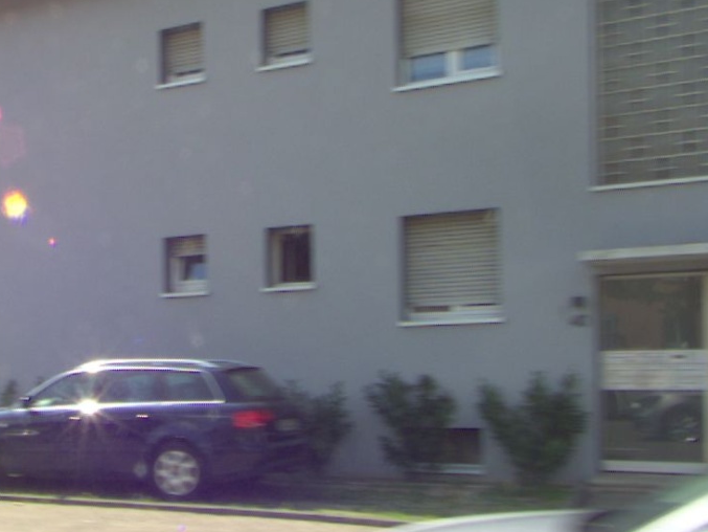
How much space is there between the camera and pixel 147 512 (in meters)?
9.83

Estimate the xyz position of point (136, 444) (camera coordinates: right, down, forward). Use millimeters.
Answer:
(-2263, 1786, 10550)

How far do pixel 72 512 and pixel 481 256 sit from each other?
582 centimetres

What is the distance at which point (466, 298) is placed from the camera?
1299 cm

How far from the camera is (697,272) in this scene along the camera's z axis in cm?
1226

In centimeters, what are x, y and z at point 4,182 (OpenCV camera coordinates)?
(-519, -125, 1490)

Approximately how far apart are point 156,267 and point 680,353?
6.45 m

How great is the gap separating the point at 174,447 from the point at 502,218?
471cm

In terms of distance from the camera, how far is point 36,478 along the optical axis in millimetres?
12214

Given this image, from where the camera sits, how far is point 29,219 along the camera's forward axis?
579 inches

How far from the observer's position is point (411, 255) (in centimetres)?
1323

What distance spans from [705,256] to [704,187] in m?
0.85

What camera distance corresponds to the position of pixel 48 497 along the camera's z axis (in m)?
10.5

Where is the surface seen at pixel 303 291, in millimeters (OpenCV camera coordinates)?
(-667, 310, 13336)

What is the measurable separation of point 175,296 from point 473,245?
390 centimetres

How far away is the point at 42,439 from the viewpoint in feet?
36.3

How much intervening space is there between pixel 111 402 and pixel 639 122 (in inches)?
257

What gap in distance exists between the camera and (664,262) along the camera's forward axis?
39.8ft
